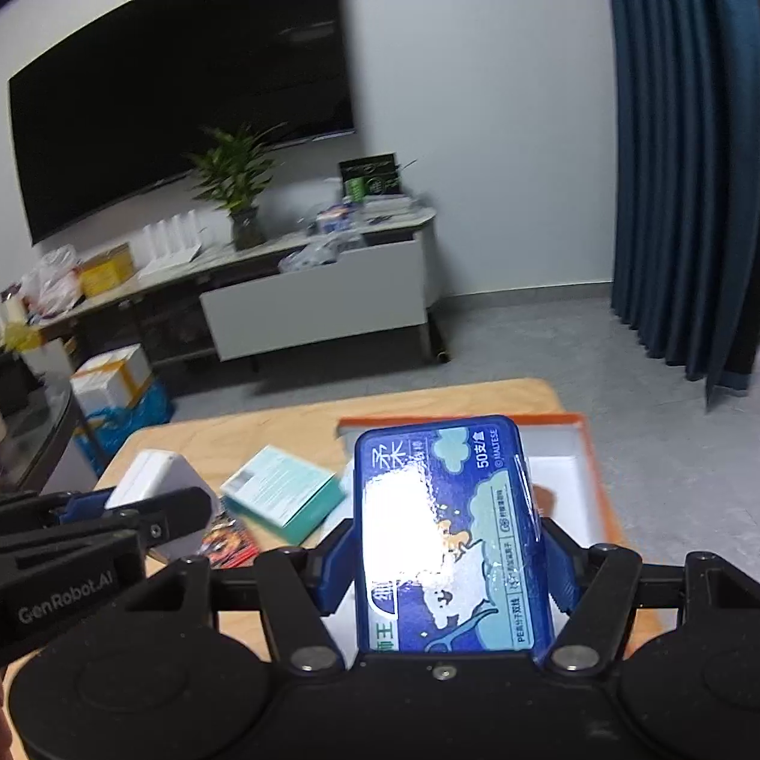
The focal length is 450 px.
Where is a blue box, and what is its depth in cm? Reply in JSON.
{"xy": [448, 535], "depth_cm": 12.2}
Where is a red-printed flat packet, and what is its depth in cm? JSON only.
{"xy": [229, 538], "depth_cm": 34.8}
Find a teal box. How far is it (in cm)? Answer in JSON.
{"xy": [283, 490], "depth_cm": 37.7}
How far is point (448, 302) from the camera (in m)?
1.70
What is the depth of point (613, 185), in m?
1.46
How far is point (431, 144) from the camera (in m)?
1.32
